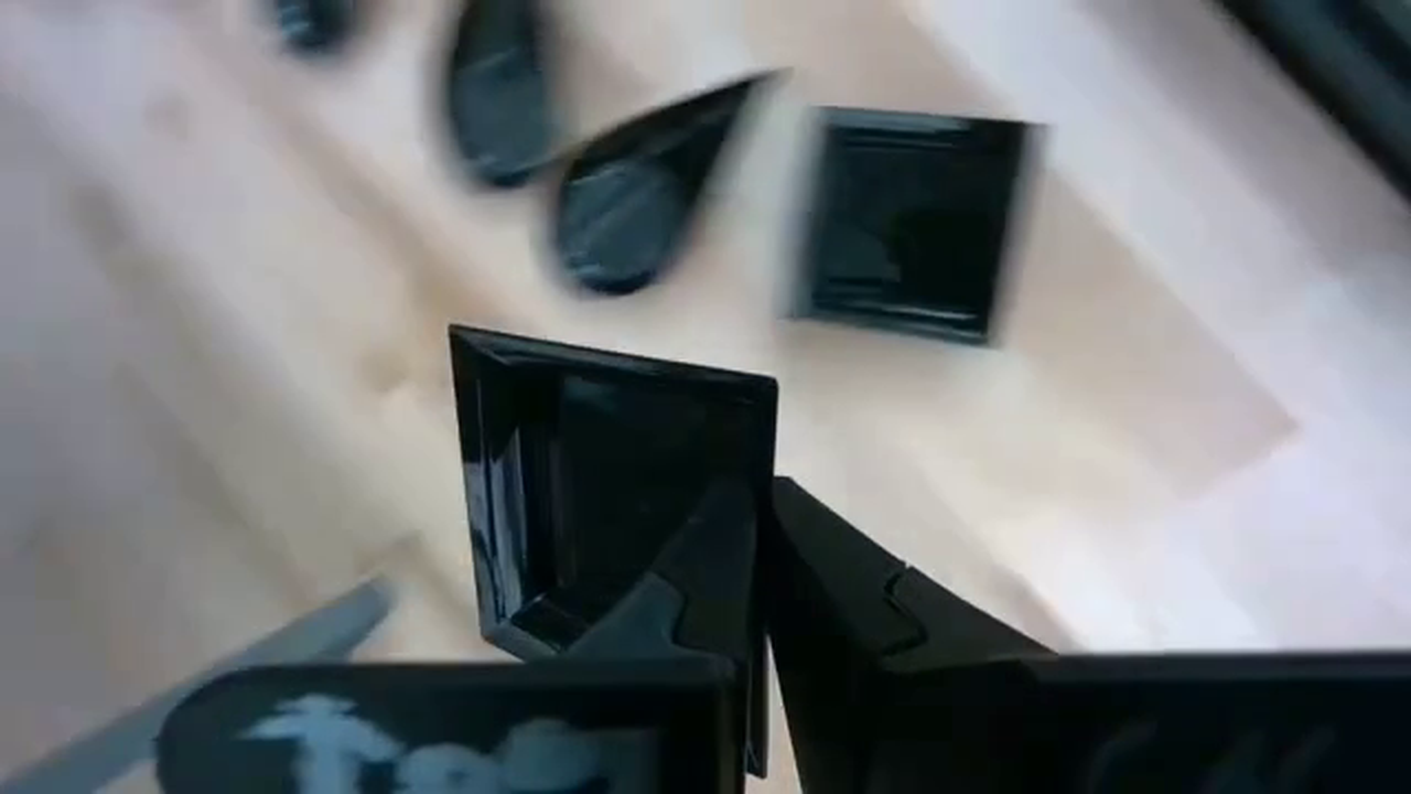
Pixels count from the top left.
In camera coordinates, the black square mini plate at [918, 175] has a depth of 20.6 cm.
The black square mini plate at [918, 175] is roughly 5.5 cm across.
